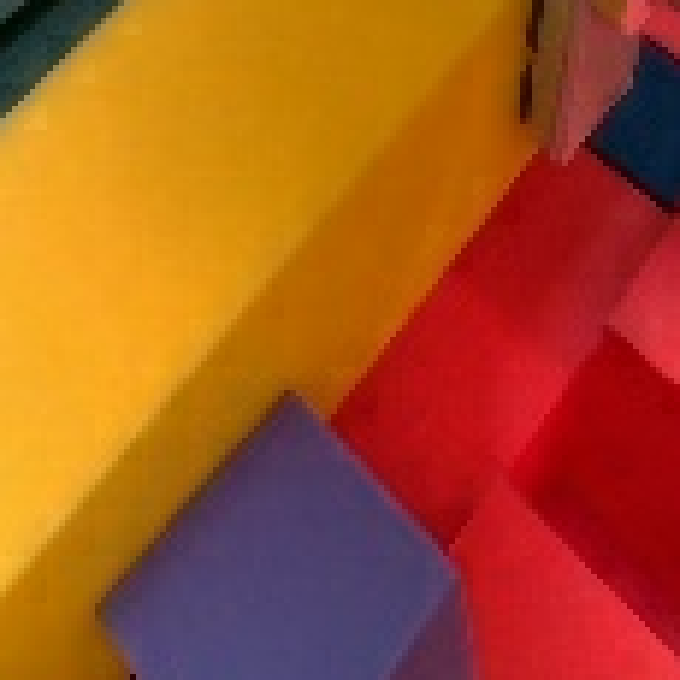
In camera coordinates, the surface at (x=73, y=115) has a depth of 10.9 cm.
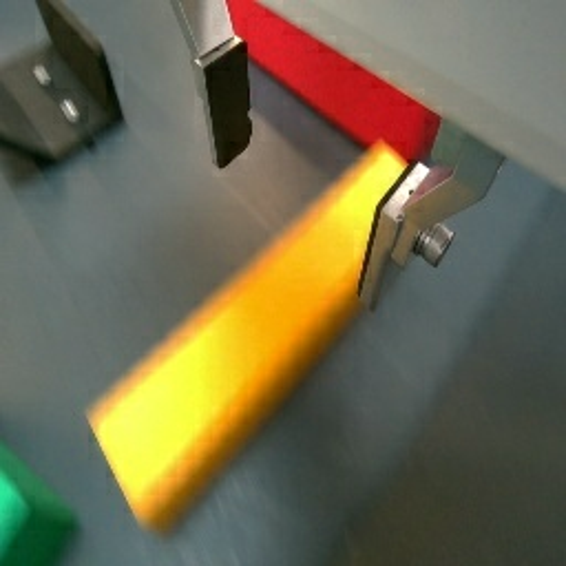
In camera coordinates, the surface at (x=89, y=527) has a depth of 15.9 cm.
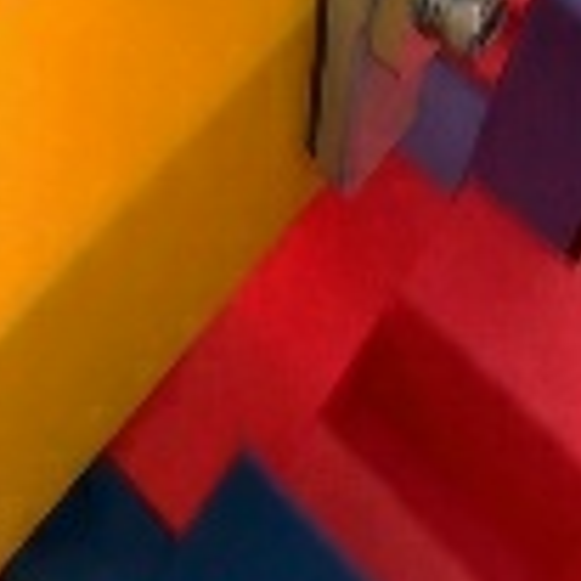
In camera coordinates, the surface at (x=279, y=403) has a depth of 21.5 cm.
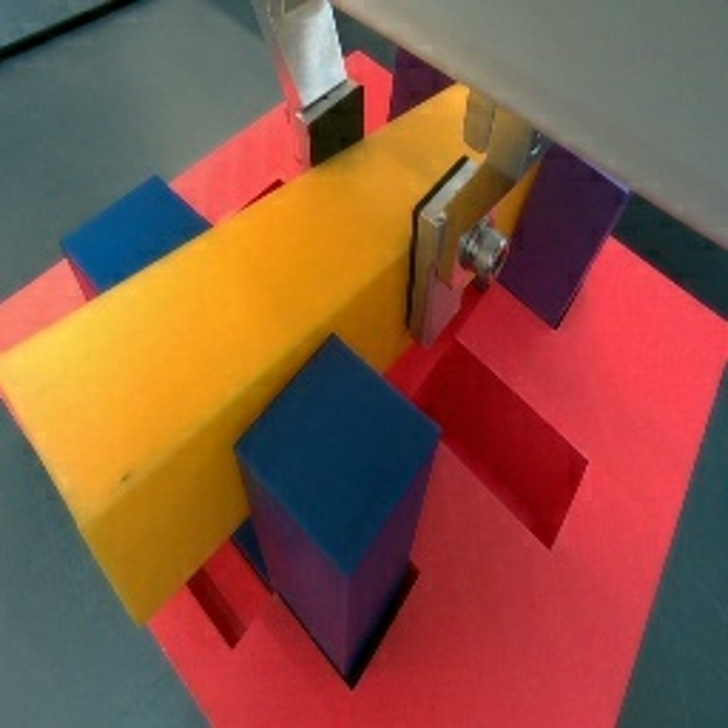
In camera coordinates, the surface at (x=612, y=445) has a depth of 16.9 cm.
